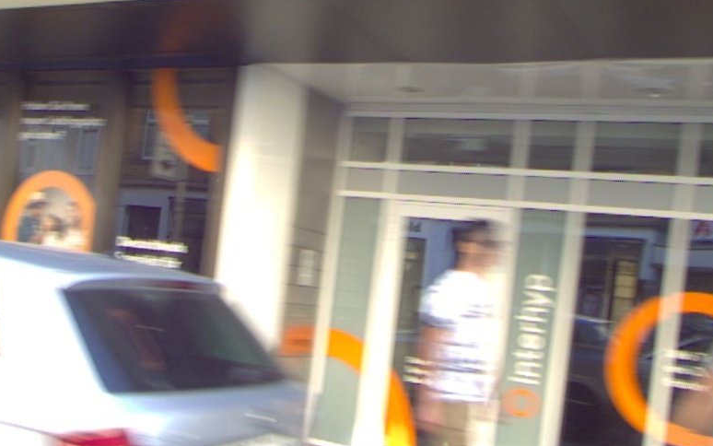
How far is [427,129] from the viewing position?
27.4ft

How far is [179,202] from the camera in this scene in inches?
496

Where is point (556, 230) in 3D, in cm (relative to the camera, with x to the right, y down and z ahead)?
(157, 7, 745)

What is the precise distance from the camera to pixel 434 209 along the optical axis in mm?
7905

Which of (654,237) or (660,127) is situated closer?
(660,127)

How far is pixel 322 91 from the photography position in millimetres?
7803

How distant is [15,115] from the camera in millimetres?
8195

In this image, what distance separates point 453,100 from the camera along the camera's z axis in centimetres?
785

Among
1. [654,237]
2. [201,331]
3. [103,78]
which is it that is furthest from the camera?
[654,237]

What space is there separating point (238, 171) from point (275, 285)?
100cm

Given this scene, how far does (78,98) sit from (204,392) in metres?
6.27

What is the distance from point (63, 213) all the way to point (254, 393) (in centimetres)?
525

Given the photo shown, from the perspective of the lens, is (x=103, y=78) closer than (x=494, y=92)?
No

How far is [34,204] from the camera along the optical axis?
26.4 ft

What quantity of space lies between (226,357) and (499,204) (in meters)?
4.75

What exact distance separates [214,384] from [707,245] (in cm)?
1329

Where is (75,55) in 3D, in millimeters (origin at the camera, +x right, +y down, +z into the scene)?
(-2324, -1327, 7391)

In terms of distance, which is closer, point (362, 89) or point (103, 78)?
point (362, 89)

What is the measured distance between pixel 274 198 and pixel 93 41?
1.84 m

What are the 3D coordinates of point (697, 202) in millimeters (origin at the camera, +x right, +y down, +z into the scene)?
(2483, -134, 7044)

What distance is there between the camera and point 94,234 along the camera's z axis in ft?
24.9

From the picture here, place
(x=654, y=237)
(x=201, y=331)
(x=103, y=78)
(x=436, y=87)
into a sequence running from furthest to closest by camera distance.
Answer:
1. (x=654, y=237)
2. (x=103, y=78)
3. (x=436, y=87)
4. (x=201, y=331)

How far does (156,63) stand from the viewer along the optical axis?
7505 mm
